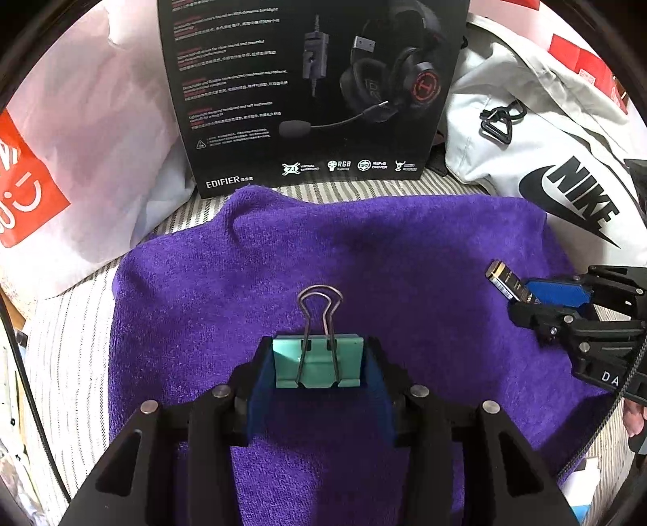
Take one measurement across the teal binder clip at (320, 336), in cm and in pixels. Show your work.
True size ~ 3.6 cm
Edge pixels: (279, 336), (359, 336)
Size in pixels = 359 - 279 = 80 px
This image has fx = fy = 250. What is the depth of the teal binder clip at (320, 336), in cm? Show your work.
Distance = focal length * true size / size in pixels = 250 * 3.6 / 80 = 11.2 cm
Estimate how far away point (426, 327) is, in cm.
13.5
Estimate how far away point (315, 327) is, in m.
0.13
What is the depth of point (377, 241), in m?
0.15
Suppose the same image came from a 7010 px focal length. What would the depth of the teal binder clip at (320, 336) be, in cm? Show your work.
Distance = focal length * true size / size in pixels = 7010 * 3.6 / 80 = 315.4 cm
